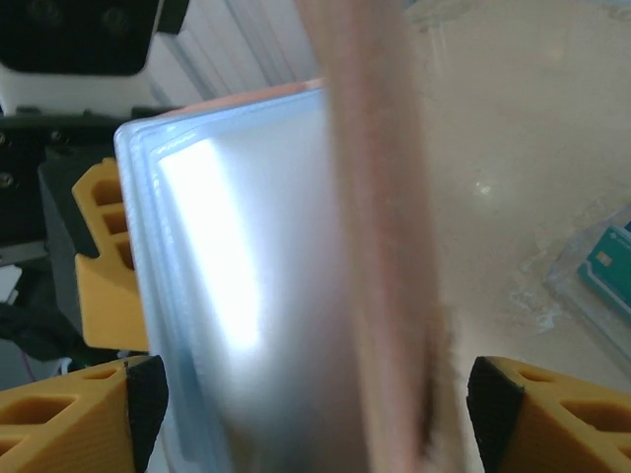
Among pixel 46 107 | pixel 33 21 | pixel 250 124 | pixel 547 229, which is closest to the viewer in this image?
pixel 250 124

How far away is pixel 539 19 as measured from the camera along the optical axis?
54.5cm

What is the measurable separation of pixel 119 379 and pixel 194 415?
0.028 m

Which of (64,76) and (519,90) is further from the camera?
(519,90)

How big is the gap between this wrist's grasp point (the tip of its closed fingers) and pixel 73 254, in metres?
0.076

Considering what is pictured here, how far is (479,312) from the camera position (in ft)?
1.117

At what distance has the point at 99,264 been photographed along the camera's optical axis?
0.352 ft

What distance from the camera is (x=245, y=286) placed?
0.087 meters

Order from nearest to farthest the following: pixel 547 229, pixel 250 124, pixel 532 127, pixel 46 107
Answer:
pixel 250 124 < pixel 46 107 < pixel 547 229 < pixel 532 127

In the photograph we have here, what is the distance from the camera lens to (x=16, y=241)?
0.476ft

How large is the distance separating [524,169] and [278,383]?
40.8 centimetres

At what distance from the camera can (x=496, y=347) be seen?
31.9 cm

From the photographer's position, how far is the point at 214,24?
0.621 m

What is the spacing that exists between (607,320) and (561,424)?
1.005ft

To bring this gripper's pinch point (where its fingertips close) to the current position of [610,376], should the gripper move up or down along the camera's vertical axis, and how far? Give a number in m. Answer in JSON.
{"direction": "down", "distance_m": 0.069}

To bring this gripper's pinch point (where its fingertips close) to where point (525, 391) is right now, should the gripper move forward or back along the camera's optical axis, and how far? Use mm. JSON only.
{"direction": "back", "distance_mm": 22}

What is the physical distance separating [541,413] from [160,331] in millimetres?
84

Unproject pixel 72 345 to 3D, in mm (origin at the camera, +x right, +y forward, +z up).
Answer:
(-246, 393, -114)

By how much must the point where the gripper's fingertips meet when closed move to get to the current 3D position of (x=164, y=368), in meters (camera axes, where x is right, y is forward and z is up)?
(-0.039, 0.004, 0.000)

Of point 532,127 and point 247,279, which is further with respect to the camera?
point 532,127

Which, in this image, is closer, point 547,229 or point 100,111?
point 100,111

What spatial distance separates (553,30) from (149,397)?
0.645 m

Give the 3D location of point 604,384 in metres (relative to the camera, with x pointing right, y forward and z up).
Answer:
(0.210, 0.277, -0.109)

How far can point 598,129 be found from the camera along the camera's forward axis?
0.402m

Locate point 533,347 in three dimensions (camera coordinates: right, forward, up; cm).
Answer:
(17.7, 30.9, -9.1)

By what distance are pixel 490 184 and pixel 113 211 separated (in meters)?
0.391

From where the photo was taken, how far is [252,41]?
0.664 m
